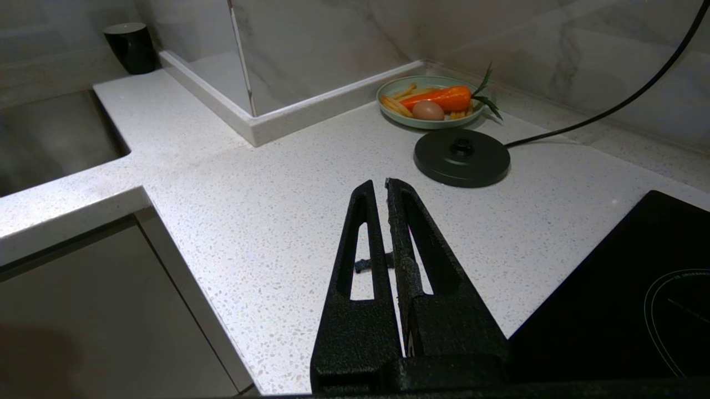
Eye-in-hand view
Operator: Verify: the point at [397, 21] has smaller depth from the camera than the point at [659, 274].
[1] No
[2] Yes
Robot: 1
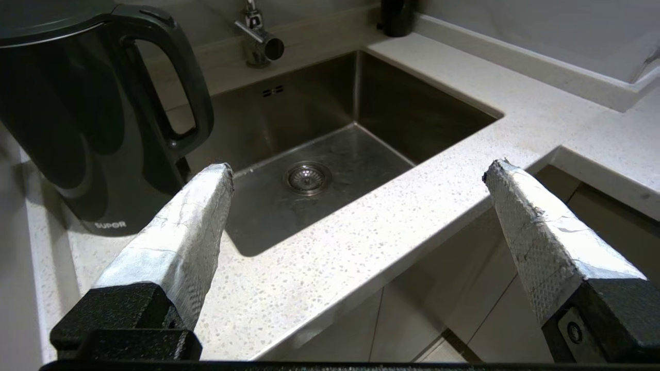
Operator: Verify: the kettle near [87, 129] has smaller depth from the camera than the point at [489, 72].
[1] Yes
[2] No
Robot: 1
